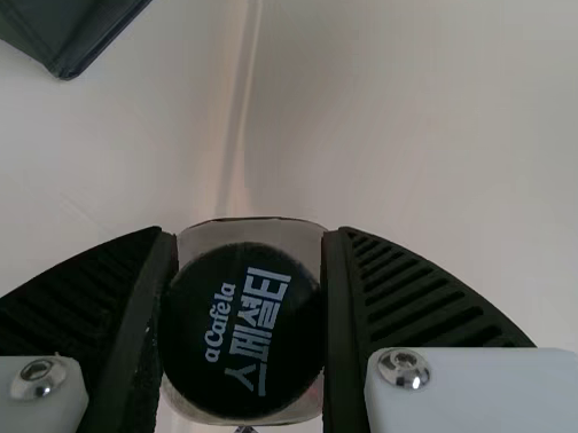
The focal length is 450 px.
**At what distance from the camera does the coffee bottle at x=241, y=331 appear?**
0.101 meters

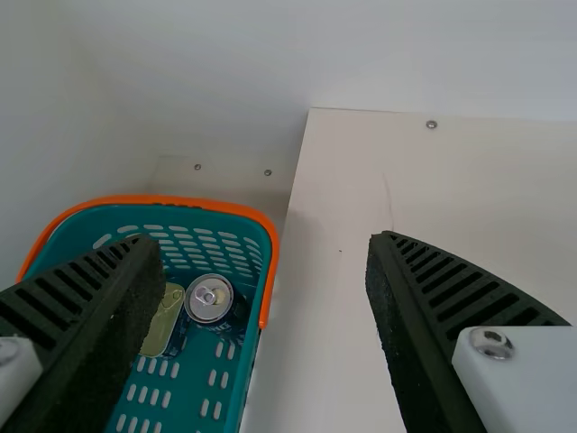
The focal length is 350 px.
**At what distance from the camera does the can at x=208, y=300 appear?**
0.378 meters

